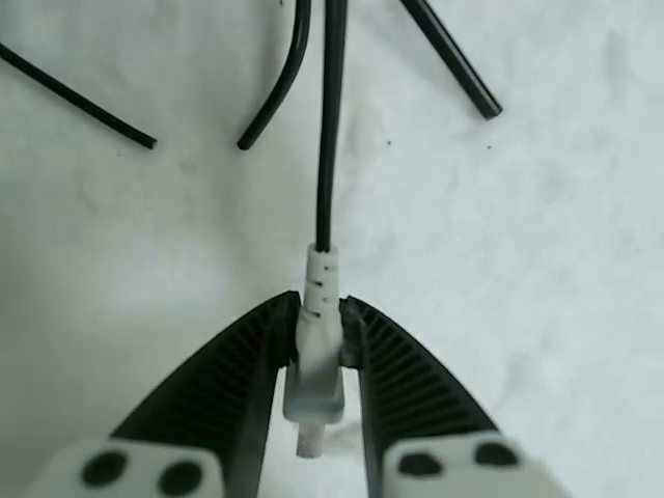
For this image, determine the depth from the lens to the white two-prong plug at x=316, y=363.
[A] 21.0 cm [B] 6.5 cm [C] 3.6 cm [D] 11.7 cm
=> D
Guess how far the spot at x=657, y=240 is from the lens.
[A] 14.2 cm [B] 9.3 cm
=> A
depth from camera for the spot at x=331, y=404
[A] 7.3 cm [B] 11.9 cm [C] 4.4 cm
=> B
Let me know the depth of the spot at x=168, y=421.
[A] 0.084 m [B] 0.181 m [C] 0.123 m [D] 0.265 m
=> A
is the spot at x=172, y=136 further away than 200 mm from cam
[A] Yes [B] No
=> B
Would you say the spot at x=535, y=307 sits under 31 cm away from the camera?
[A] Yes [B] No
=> A
